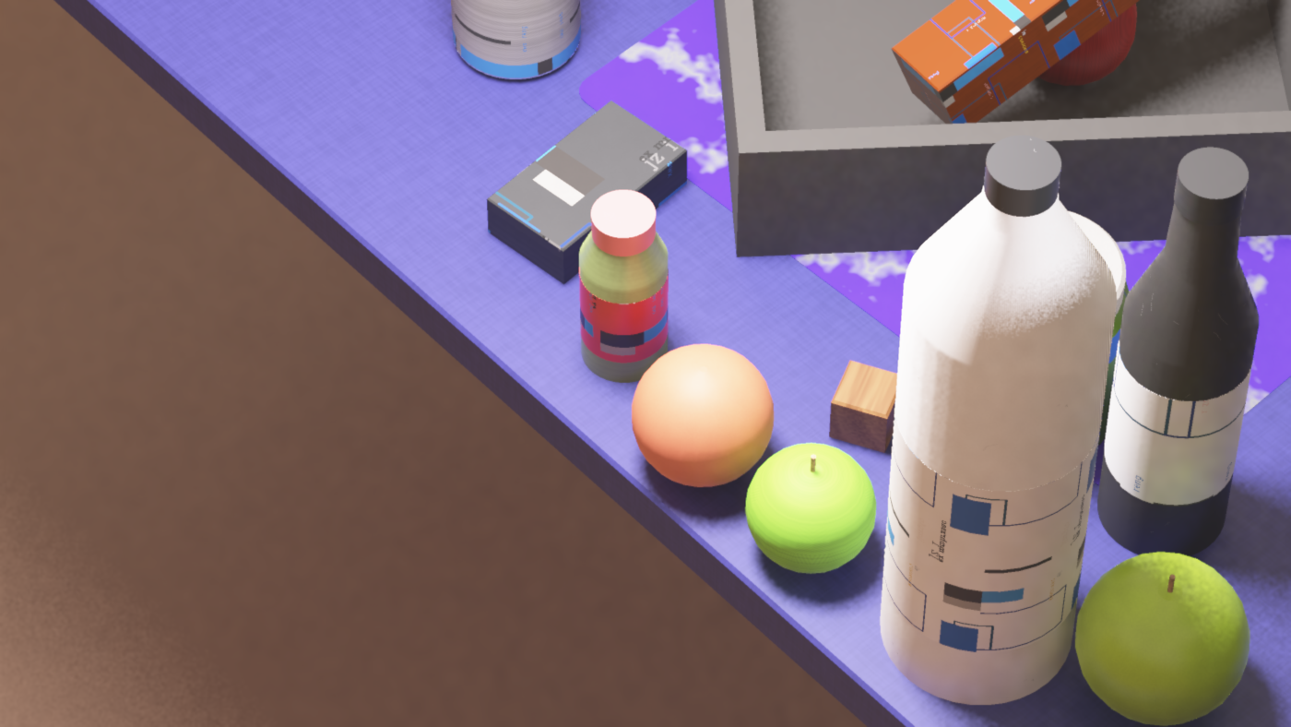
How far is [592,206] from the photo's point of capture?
2010 millimetres

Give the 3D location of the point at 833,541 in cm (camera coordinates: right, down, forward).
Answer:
(8.5, 8.0, 186.2)

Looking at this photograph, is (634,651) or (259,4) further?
(634,651)

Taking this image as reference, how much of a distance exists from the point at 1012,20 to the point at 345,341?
1.14m

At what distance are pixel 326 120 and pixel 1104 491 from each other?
454mm

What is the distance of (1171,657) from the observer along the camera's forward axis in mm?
1792

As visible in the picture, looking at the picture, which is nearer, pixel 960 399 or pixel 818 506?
pixel 960 399

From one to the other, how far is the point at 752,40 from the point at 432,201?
0.590ft

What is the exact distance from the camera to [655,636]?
287.8 cm

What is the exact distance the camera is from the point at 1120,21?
6.725ft

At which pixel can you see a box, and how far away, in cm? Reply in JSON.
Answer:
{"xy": [576, 180], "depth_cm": 202.1}

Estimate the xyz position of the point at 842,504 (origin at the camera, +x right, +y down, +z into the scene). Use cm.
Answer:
(8.9, 6.4, 186.1)

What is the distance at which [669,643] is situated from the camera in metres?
2.87

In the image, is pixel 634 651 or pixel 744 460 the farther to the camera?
pixel 634 651

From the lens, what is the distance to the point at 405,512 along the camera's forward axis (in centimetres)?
294.9

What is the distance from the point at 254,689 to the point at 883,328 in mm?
970

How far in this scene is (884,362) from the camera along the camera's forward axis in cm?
198.0

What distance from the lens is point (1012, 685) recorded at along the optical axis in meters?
1.84
